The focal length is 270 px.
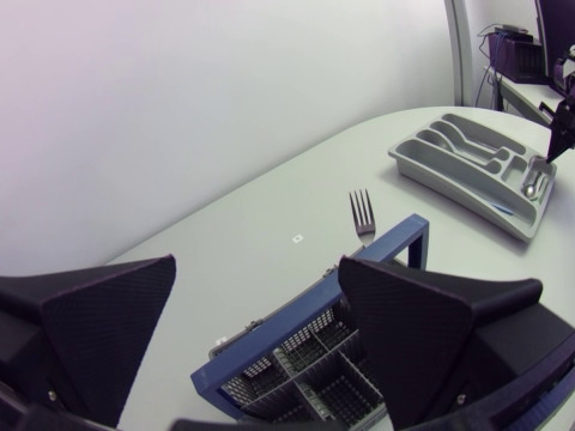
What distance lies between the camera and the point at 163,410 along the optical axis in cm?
29.8

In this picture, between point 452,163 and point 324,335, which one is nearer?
point 324,335

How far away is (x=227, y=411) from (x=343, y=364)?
13.2 cm

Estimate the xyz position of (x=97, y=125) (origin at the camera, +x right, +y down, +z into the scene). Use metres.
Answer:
(-0.408, -0.192, 0.460)

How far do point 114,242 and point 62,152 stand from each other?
269 mm

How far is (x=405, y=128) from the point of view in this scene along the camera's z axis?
0.720m

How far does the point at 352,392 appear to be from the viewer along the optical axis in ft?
0.909

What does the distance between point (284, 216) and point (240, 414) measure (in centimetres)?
42.2

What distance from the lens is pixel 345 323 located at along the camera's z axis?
334 mm

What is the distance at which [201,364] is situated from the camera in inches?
14.03

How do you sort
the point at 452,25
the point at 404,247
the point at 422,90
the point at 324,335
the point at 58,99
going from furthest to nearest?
1. the point at 422,90
2. the point at 452,25
3. the point at 58,99
4. the point at 324,335
5. the point at 404,247

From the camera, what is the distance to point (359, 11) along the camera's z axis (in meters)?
0.646

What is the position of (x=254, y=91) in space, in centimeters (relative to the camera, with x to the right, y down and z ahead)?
(-7.7, -30.6, 62.0)

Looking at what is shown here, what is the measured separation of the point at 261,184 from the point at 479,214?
0.509 m

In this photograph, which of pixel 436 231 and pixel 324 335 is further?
pixel 436 231

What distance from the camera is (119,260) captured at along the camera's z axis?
59.6 cm

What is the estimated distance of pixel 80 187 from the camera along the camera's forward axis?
495mm

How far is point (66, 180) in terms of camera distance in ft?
1.535

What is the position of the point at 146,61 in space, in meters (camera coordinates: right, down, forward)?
(-0.295, -0.328, 0.455)

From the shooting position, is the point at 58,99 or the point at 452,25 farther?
the point at 452,25

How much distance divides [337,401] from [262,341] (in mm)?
208

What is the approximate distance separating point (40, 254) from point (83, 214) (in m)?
0.192

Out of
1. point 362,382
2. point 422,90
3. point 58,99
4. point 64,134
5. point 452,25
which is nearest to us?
point 362,382
